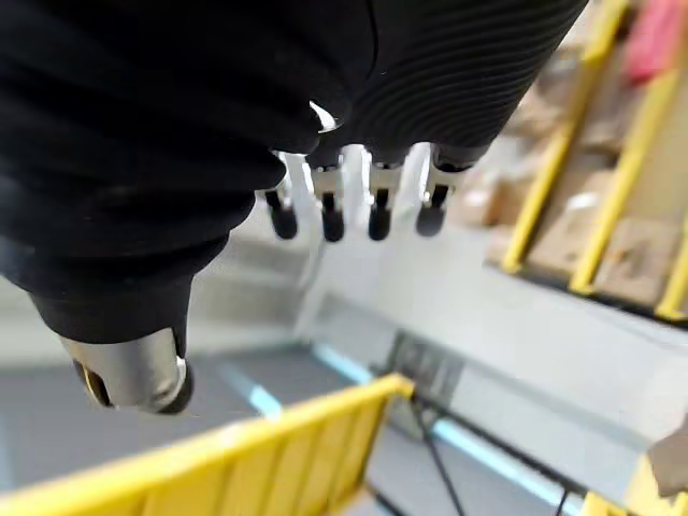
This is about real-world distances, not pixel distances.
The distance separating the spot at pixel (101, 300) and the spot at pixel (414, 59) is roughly 7.5 centimetres.
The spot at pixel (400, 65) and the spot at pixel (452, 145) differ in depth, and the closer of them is the spot at pixel (400, 65).
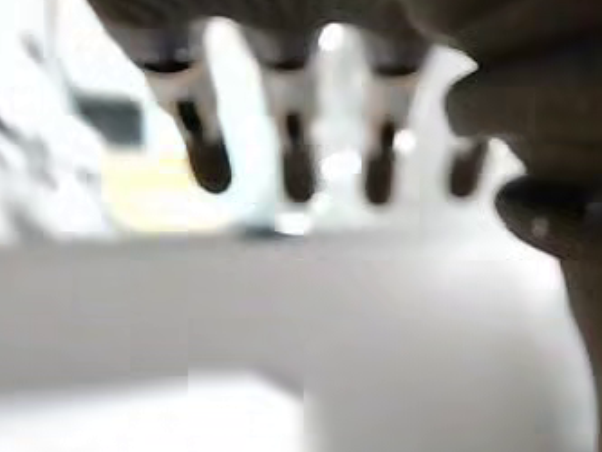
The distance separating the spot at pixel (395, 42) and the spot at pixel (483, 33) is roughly 2.9 centimetres.
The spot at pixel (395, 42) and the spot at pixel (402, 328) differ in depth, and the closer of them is the spot at pixel (395, 42).
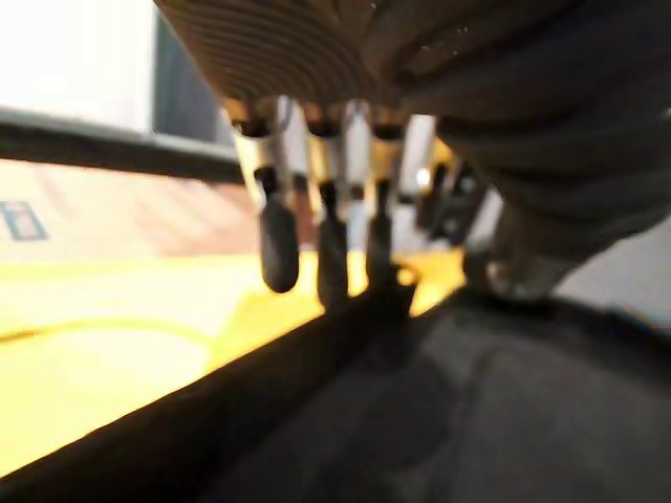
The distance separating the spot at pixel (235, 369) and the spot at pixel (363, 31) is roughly 8.2 centimetres.
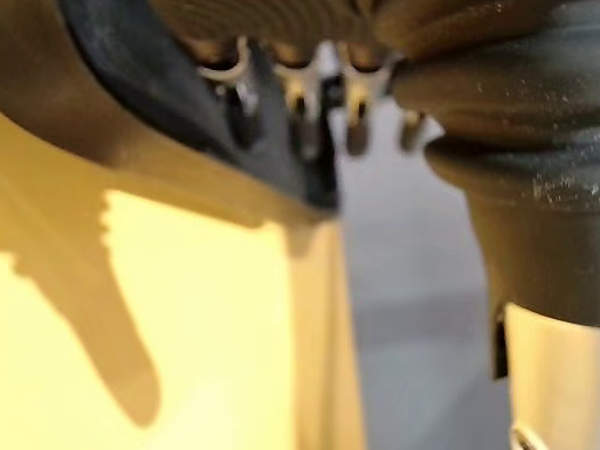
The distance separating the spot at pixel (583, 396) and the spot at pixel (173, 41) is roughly 13.8 centimetres.
